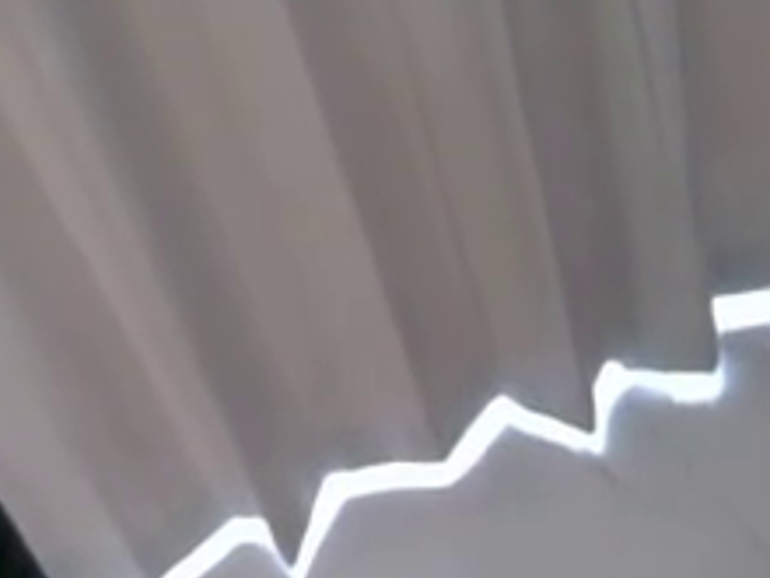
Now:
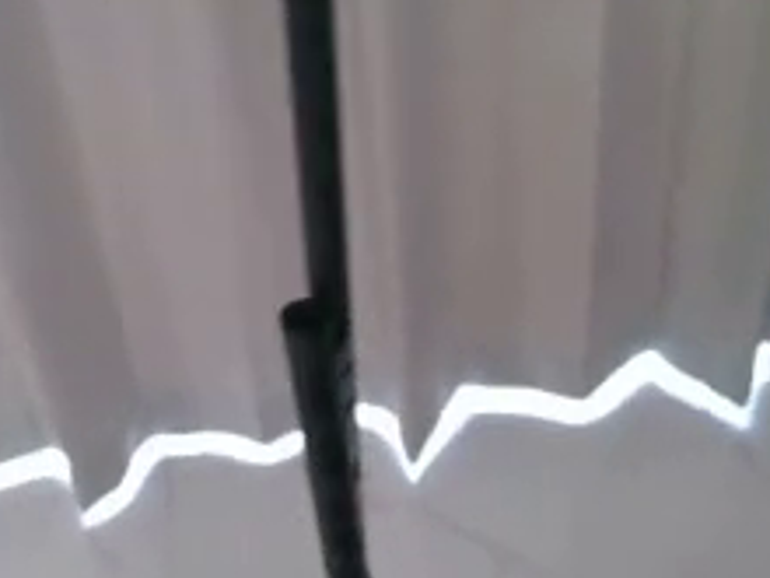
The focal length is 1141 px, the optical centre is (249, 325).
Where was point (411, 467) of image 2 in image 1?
[292, 570]
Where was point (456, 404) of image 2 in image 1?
[326, 494]
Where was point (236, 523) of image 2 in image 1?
out of view
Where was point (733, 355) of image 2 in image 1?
[569, 386]
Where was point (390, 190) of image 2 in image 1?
[186, 320]
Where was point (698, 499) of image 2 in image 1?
[569, 530]
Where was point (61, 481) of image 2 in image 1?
out of view
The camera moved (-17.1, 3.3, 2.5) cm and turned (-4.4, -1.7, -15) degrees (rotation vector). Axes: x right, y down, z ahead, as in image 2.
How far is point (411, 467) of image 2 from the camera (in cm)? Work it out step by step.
Same point in image 1: (292, 570)
Lens distortion: small
Corrected for the turn = (292, 570) rotated by (4.4, 1.7, 15) degrees = (272, 488)
Disparity in x = 272 - 411 = -139 px
Pixels from centre = 272 - 249 = 23 px
Depth = (focal length * move right - pixels from centre * move ahead) / disparity = (1141 * (-17.1) - 23 * 2.5) / (-139) = (-19511.1 - 57.5) / (-139) = -19568.6 / (-139) = 140.8 cm
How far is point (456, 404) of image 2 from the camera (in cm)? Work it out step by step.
Same point in image 1: (326, 494)
Lens distortion: small
Corrected for the turn = (326, 494) rotated by (4.4, 1.7, 15) degrees = (324, 425)
Disparity in x = 324 - 456 = -132 px
Pixels from centre = 324 - 249 = 75 px
Depth = (focal length * move right - pixels from centre * move ahead) / disparity = (1141 * (-17.1) - 75 * 2.5) / (-132) = (-19511.1 - 187.5) / (-132) = -19698.6 / (-132) = 149.2 cm
